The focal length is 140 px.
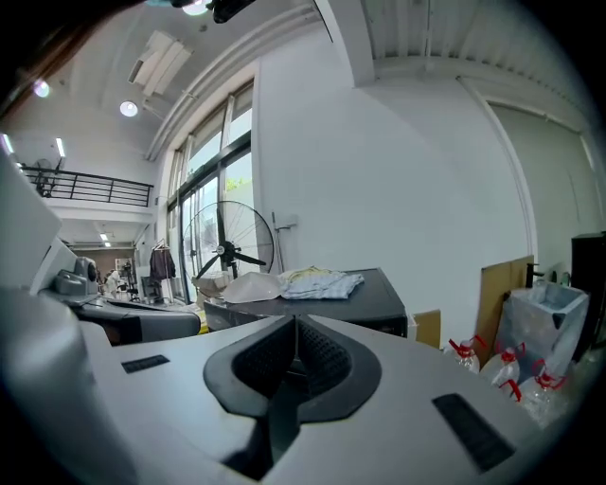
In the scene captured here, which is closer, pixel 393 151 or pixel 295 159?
pixel 393 151

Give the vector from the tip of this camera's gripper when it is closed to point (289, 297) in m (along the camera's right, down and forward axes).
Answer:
(-0.026, 0.098, 0.275)

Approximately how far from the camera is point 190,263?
213.7 centimetres

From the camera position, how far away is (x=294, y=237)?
1.09 meters

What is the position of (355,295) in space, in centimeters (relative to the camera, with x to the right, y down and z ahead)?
(14.0, 13.4, 34.4)

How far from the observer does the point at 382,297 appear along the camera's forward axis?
289mm

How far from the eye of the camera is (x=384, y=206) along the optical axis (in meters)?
0.84

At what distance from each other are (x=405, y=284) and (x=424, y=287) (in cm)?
13.5

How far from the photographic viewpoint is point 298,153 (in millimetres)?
1069

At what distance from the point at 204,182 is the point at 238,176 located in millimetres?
838

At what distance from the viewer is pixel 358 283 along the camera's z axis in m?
0.43

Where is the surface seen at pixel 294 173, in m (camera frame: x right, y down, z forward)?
(-0.057, -0.560, 1.089)

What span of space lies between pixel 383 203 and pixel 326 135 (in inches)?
27.31

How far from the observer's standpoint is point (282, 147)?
3.704 feet

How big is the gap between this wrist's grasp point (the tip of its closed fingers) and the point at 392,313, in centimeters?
20.9

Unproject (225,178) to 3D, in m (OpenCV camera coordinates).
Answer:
(-1.102, -0.947, 1.858)

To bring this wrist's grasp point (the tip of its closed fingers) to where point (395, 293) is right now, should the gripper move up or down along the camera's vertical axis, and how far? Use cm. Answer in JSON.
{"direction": "down", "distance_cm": 6.6}

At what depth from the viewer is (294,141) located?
3.542 feet

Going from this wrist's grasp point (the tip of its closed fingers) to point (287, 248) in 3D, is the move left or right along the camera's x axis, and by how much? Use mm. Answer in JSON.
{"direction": "left", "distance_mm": 101}

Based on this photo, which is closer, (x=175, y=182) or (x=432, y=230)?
(x=432, y=230)

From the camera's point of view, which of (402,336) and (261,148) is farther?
(261,148)

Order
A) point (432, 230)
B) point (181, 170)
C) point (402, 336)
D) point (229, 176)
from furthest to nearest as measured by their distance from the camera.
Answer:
point (181, 170) → point (229, 176) → point (432, 230) → point (402, 336)

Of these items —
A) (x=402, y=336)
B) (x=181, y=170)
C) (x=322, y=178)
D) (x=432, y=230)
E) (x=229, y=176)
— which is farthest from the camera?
(x=181, y=170)

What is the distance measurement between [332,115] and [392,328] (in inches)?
55.94

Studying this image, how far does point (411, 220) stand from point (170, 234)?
4.21 metres

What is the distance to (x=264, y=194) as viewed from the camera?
3.952 feet

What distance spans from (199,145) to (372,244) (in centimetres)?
364.1
